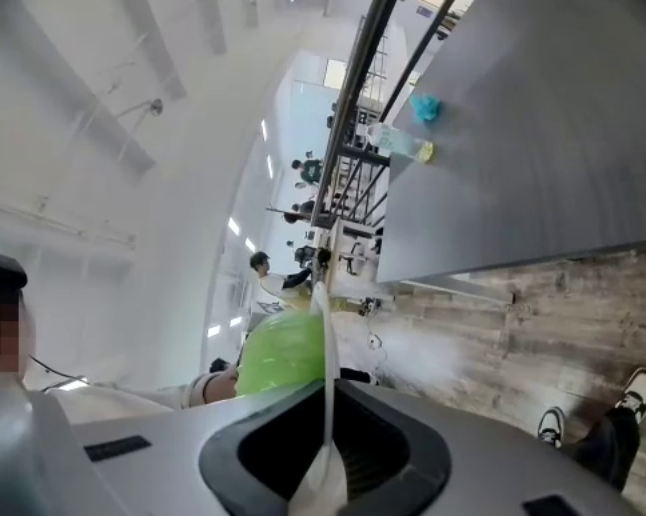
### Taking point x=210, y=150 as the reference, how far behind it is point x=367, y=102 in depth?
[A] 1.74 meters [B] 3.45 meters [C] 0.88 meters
[C] 0.88 meters

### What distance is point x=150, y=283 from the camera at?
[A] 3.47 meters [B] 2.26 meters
[B] 2.26 meters

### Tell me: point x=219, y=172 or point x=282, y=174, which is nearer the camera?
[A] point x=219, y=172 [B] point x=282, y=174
[A] point x=219, y=172

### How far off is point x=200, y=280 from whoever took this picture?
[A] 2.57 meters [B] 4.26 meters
[A] 2.57 meters

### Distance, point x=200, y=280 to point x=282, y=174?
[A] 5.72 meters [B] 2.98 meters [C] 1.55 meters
[B] 2.98 meters

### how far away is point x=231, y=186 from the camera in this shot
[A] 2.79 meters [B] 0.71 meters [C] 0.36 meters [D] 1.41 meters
[A] 2.79 meters

